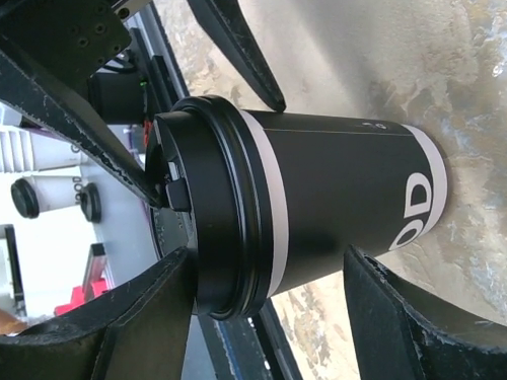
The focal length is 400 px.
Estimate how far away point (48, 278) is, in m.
2.204
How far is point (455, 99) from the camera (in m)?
0.182
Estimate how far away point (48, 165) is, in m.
0.843
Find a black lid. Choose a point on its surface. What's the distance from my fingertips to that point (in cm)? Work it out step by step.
Where the fingertips would meet: at (270, 253), depth ≈ 14.9 cm
Black lid: at (24, 197), depth ≈ 82.6 cm
Ahead = object depth − fingertip depth = 82.6 − 14.9 = 67.7 cm
Right of the fingertips ≈ -52.1 cm
Down from the fingertips ≈ -3.6 cm
Straight-line distance = √(ahead² + right² + down²) = √(67.7² + (-52.1)² + (-3.6)²) = 85.5 cm
